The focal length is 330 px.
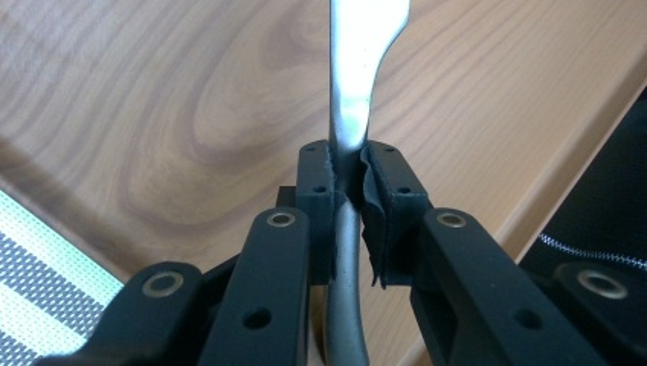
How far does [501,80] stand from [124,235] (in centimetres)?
18.6

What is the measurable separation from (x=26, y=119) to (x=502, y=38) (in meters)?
0.20

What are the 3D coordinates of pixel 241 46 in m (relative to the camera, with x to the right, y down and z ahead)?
(-0.031, -0.053, 0.127)

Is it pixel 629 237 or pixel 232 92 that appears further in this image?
pixel 629 237

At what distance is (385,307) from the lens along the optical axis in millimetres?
155

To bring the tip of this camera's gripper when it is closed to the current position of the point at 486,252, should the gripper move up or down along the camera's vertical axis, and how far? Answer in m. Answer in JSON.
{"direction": "down", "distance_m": 0.018}

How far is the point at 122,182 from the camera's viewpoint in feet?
0.38

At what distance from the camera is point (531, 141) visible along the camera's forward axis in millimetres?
179

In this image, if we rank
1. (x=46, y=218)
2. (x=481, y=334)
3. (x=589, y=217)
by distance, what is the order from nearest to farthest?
(x=481, y=334) → (x=46, y=218) → (x=589, y=217)

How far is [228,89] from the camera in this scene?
0.13m

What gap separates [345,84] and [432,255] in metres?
0.06

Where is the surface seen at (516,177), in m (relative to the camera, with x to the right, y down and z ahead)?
(0.103, -0.003, 0.176)

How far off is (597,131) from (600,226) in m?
0.06

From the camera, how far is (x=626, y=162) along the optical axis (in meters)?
0.22

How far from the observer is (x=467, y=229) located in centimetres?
7.2

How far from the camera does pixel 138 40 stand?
0.375 ft

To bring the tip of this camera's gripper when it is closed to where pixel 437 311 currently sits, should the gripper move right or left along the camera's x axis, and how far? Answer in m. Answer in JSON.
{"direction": "right", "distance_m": 0.020}

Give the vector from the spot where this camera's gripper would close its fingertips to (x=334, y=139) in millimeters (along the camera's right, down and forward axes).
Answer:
(-1, -9, -4)

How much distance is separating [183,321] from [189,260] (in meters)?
0.08

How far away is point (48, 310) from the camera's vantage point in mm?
110

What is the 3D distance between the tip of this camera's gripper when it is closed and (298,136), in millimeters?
36

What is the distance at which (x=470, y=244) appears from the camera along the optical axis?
67 millimetres

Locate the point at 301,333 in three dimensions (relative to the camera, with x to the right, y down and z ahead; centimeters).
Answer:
(-0.3, 2.3, 5.1)

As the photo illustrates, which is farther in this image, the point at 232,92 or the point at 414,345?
the point at 414,345

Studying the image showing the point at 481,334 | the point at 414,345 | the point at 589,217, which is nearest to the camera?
the point at 481,334

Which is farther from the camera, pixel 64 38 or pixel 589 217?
pixel 589 217

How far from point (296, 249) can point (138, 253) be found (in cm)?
8.0
